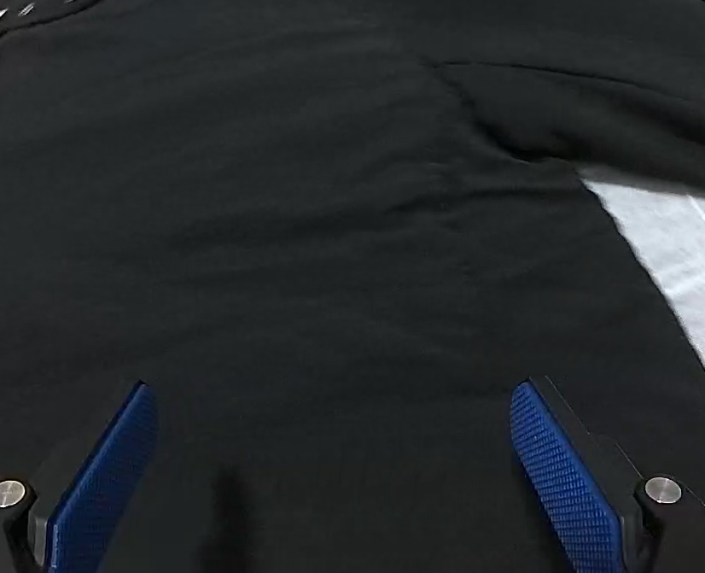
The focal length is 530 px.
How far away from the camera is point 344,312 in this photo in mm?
171

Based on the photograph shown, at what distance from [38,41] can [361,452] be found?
0.33 meters

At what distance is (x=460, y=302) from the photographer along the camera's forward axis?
171mm

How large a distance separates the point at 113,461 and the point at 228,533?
0.06 m

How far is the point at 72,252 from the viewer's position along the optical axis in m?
0.19

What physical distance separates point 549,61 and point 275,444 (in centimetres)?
20.1

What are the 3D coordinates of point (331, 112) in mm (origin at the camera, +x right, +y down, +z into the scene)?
(-9, -75, 221)

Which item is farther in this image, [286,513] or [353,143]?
[353,143]

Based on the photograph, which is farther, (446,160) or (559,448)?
(446,160)

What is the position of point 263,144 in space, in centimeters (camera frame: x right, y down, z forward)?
(-3.7, -5.9, 21.5)

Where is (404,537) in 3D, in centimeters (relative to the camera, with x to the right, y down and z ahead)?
(1.5, 7.0, 13.5)

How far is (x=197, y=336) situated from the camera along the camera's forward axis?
0.17m

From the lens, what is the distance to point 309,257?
7.23 inches

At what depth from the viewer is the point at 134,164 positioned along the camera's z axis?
0.22m

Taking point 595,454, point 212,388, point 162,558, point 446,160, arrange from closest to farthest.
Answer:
point 595,454
point 162,558
point 212,388
point 446,160

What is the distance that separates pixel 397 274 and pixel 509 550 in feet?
0.32

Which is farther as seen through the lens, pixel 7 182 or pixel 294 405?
pixel 7 182

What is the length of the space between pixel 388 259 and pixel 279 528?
0.10m

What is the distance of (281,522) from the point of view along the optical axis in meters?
0.14

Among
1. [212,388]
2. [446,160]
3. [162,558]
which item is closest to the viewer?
[162,558]

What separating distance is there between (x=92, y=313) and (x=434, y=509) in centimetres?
13.5

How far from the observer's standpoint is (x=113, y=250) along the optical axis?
193 millimetres

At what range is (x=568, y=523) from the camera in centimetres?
8.5
